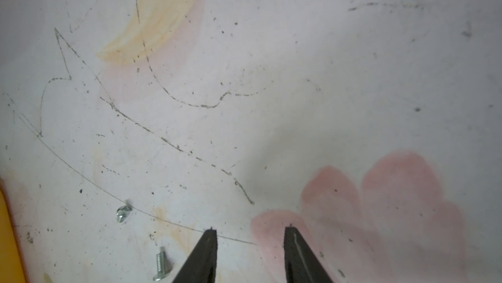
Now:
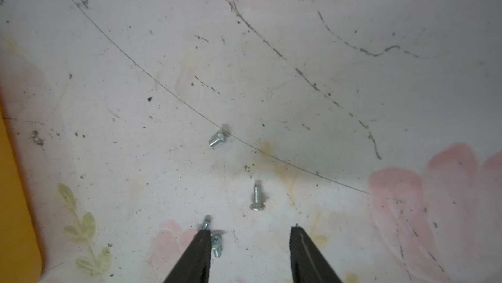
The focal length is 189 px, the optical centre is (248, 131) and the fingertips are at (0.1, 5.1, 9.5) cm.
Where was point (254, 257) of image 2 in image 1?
out of view
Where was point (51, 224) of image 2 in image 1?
out of view
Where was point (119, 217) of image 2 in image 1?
out of view
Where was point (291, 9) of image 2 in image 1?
[145, 93]
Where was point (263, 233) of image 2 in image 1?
out of view
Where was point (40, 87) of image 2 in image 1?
[27, 199]
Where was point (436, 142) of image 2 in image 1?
[300, 172]
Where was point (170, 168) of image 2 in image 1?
[102, 246]
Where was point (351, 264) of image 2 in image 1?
out of view
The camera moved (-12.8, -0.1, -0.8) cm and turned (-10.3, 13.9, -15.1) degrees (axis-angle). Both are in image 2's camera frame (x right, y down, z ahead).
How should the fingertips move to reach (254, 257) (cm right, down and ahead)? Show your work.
Match in image 1: out of view, so can't triangulate
Depth ≈ 15.7 cm
Right of the camera ≈ 0.5 cm
Down from the camera ≈ 9.7 cm
Offset = (right, down, depth) − fingertips = (0.5, 9.7, 15.7) − (0.1, 5.1, 9.5) = (0.4, 4.6, 6.2) cm
If I closed now, would that point be between the fingertips? no
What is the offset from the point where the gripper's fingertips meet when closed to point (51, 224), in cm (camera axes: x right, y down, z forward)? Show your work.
Match in image 1: out of view, so can't triangulate
Depth ≈ 17.9 cm
Right of the camera ≈ -18.7 cm
Down from the camera ≈ 8.2 cm
Offset = (right, down, depth) − fingertips = (-18.7, 8.2, 17.9) − (0.1, 5.1, 9.5) = (-18.8, 3.1, 8.4) cm
If I closed now, would that point be between the fingertips? no
